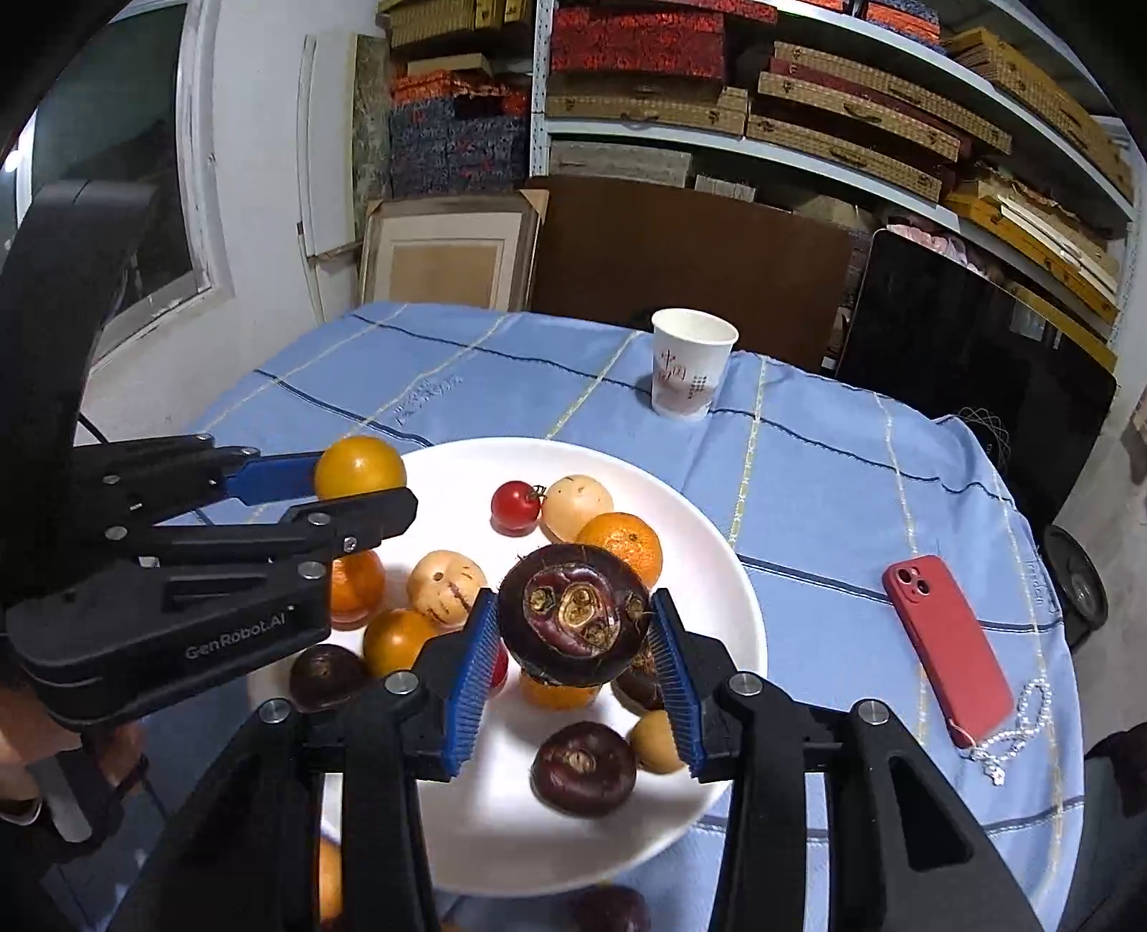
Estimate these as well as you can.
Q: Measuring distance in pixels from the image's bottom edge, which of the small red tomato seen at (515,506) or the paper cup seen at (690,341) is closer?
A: the small red tomato
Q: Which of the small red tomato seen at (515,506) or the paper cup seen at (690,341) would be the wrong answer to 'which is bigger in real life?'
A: the small red tomato
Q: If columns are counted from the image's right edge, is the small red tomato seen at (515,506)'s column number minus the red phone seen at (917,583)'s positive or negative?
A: positive
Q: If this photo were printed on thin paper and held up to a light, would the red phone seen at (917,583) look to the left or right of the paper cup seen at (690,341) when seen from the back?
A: left
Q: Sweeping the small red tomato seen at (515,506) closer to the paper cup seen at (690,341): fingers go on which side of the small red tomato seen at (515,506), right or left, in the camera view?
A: left
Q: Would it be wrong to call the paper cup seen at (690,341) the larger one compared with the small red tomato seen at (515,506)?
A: no
